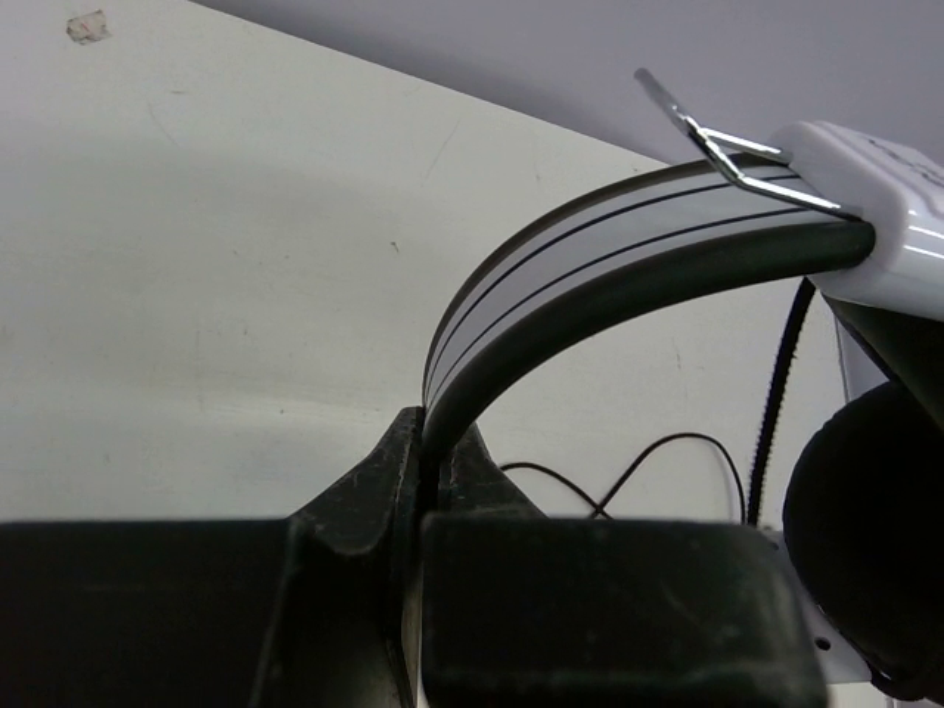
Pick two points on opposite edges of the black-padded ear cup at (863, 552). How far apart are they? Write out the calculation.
Physical size ≈ 7.6 cm
Endpoints: (863, 396), (863, 654)
Size in pixels = 654 − 396 = 258 px
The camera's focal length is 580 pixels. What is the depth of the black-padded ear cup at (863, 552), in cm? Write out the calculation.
Depth = focal length × physical size ÷ size in pixels = 580 × 7.6 ÷ 258 = 17.1 cm
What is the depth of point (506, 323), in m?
0.097
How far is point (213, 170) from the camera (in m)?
0.431
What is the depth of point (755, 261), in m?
0.082
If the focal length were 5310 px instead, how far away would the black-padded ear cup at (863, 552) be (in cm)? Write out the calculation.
Depth = focal length × physical size ÷ size in pixels = 5310 × 7.6 ÷ 258 = 156.4 cm
